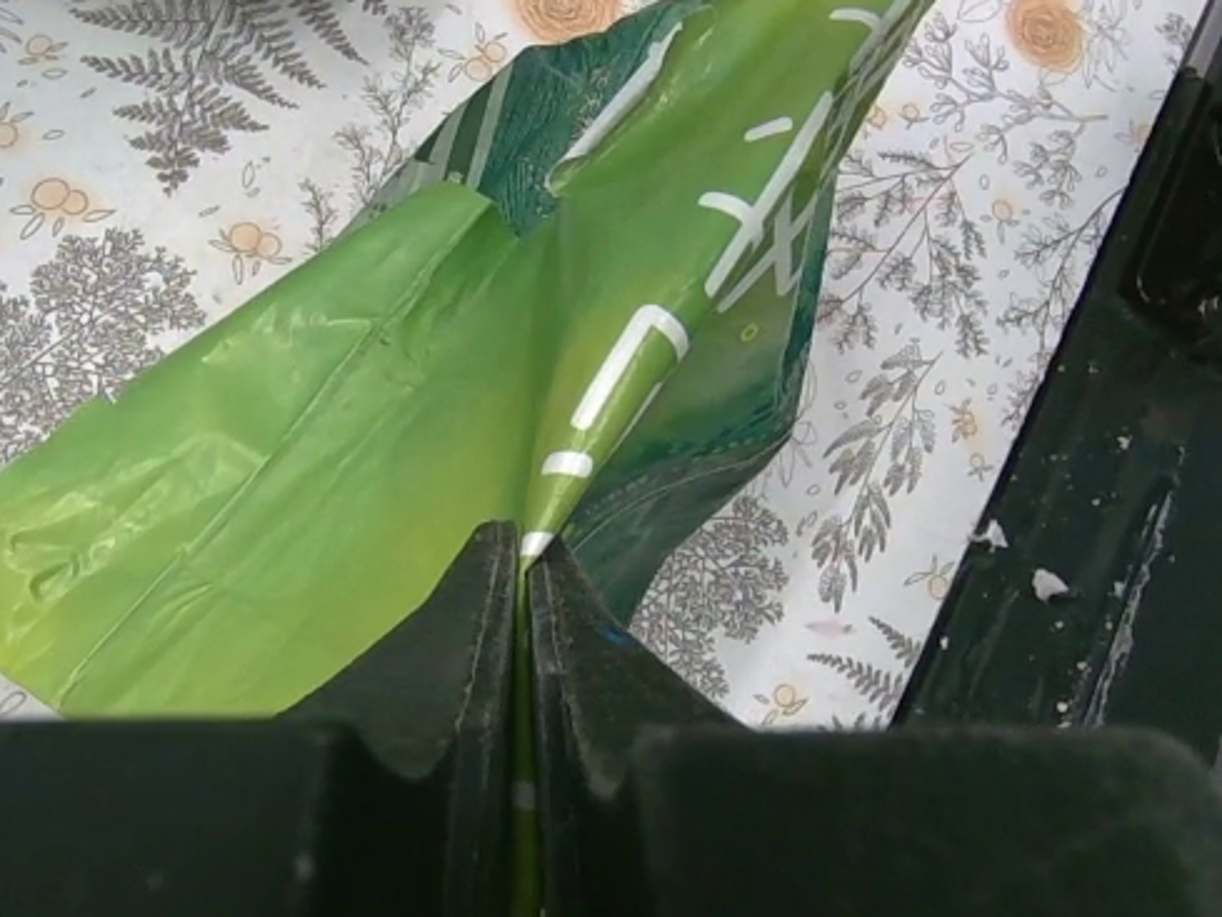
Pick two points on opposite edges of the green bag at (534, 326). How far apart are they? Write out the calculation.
Actual size: about 11.5 cm
Edges: (408, 169), (694, 525)
Apparent size = sqrt((694 - 408)^2 + (525 - 169)^2) = 457 px
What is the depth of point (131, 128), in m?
0.316
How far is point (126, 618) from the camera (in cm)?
15.8
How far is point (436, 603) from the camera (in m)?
0.109
